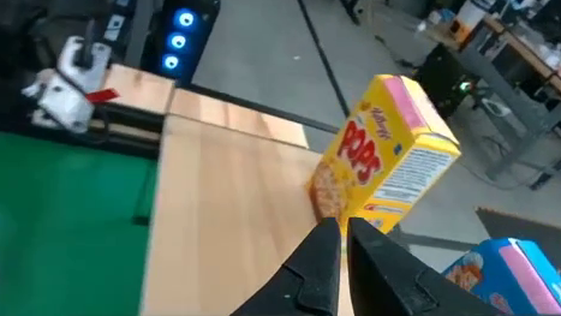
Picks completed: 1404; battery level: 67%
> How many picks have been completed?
1404 picks have been completed.
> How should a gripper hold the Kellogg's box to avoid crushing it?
Gently, by its sides
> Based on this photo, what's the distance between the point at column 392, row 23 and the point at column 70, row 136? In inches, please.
188.6
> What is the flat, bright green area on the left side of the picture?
A green surface
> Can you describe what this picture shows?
A black gripper reaches toward a yellow box of Kellogg's Pops by a light wooden surface, with a blue and pink box at the lower right and a cluttered workspace behind.
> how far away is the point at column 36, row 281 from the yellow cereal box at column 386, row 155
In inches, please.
12.2
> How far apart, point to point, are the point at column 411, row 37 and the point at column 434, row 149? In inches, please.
190.6
